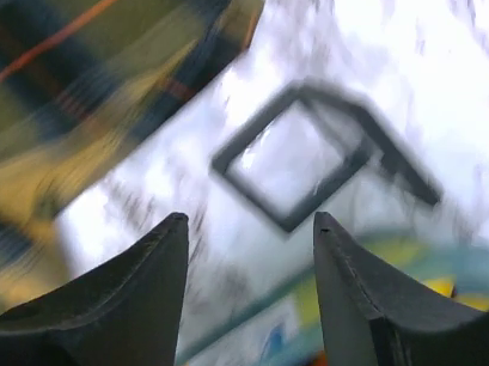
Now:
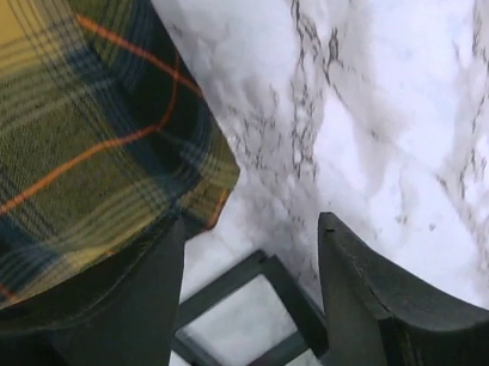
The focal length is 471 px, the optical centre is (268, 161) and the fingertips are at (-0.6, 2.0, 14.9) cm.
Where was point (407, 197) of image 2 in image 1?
[420, 24]
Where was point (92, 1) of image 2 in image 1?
out of view
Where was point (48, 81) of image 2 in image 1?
out of view
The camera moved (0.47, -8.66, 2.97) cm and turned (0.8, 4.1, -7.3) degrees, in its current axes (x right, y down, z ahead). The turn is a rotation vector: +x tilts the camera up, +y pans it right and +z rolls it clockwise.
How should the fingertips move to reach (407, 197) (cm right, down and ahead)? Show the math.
Match in image 1: (420, 24)
Lens distortion: small
Without the rotation = (420, 24) rotated by (-0.8, -4.1, 7.3) degrees = (398, 52)
Disparity in y = 52 - 197 = -145 px
Pixels from centre = 52 - 161 = -109 px
Depth = (focal length * move down - pixels from centre * move ahead) / disparity = (471 * (-8.66) - (-109) * 2.97) / (-145) = (-4078.86 - (-323.73)) / (-145) = -3755.13 / (-145) = 25.9 cm
Right of the camera = (x - centre x) * depth / focal length = (407 - 268) * 25.9 / 471 = 7.6 cm
Down from the camera = (y - centre y) * depth / focal length = (197 - 161) * 25.9 / 471 = 2.0 cm
Offset = (right, down, depth) - fingertips = (7.6, 2.0, 25.9) - (-0.6, 2.0, 14.9) = (8.2, 0.0, 11.0) cm
Between the fingers? no
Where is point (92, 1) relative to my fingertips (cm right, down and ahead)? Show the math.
Match in image 1: out of view, so can't triangulate
Depth by eye ≈ 15.2 cm
Right of the camera = (x - centre x) * depth / focal length = (92 - 268) * 15.2 / 471 = -5.7 cm
Down from the camera = (y - centre y) * depth / focal length = (1 - 161) * 15.2 / 471 = -5.2 cm
Offset = (right, down, depth) - fingertips = (-5.7, -5.2, 15.2) - (-0.6, 2.0, 14.9) = (-5.1, -7.2, 0.3) cm
Between the fingers? no
